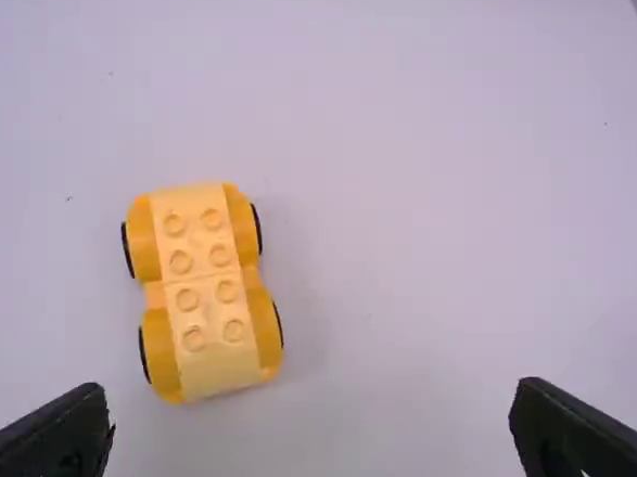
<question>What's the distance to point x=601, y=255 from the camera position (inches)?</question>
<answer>The z-distance from the camera to point x=601, y=255 is 10.8 in.</answer>
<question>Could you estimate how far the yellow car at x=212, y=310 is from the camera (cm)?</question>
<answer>Measured from the camera, the yellow car at x=212, y=310 is 16.9 cm away.</answer>
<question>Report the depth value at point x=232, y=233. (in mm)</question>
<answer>The depth of point x=232, y=233 is 182 mm.</answer>
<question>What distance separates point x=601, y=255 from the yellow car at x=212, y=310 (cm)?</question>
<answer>The Euclidean distance from point x=601, y=255 to the yellow car at x=212, y=310 measures 25.0 cm.</answer>
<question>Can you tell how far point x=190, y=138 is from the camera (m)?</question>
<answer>The distance between the lens and point x=190, y=138 is 0.230 m.</answer>
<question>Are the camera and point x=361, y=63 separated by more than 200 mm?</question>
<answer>Yes</answer>
